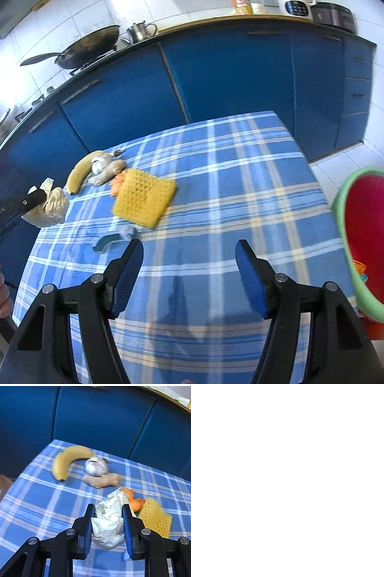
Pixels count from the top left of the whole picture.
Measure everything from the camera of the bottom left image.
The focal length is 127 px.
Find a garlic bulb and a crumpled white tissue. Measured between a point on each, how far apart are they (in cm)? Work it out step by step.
Garlic bulb: at (96, 466), depth ≈ 29.8 cm
Crumpled white tissue: at (109, 523), depth ≈ 9.9 cm
Offset across the image ≈ 6.7 cm
Depth offset = 29.8 - 9.9 = 19.9 cm
Distance = √(offset across the image² + depth offset²) = √(6.7² + 19.9²) = 21.0 cm
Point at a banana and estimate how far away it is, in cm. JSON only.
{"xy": [69, 460], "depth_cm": 30.1}
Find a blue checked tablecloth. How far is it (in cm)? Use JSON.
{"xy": [40, 508], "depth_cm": 20.3}
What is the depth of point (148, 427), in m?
0.540
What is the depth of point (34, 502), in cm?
20.8
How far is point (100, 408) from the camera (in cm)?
44.9
